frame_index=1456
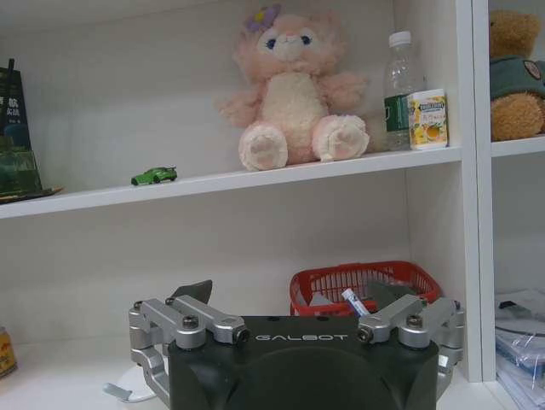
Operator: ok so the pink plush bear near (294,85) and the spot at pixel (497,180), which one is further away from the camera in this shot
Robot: spot at pixel (497,180)
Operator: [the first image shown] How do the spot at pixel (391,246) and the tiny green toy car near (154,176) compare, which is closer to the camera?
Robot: tiny green toy car near (154,176)
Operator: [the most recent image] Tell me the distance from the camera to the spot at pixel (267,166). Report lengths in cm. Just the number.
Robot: 47.5
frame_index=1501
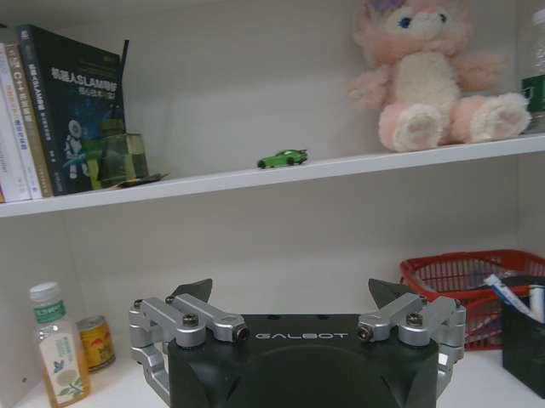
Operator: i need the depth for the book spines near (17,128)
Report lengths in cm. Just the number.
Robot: 52.2
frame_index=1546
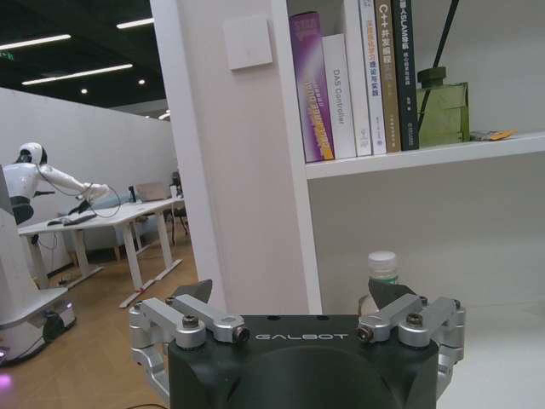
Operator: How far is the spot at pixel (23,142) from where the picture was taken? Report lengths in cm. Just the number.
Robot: 368.2
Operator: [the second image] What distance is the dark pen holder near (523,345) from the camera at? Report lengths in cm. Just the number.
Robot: 46.1
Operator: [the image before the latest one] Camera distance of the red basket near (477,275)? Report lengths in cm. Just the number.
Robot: 67.7
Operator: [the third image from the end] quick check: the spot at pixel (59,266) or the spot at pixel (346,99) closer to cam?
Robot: spot at pixel (346,99)
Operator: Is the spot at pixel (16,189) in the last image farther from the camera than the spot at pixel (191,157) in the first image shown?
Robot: Yes.
